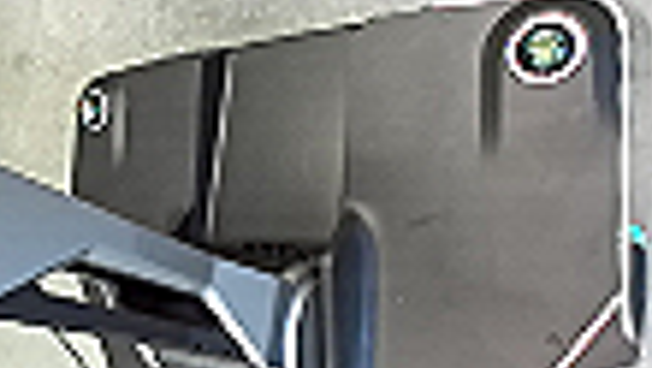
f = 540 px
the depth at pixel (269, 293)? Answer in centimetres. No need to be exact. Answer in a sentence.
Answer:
Pixel (269, 293) lies at roughly 44 cm from the camera.
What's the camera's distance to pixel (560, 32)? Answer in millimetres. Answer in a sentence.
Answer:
The range from the camera to pixel (560, 32) is 434 mm.
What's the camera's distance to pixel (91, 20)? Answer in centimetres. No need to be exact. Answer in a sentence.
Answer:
The distance from the camera to pixel (91, 20) is 104 cm.
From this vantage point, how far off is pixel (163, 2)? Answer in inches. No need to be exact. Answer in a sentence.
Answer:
The distance between the lens and pixel (163, 2) is 38 in.
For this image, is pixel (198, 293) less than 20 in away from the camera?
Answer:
Yes.
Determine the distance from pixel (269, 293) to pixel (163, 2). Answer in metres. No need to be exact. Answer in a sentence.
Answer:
Pixel (269, 293) and pixel (163, 2) are 0.71 m apart.
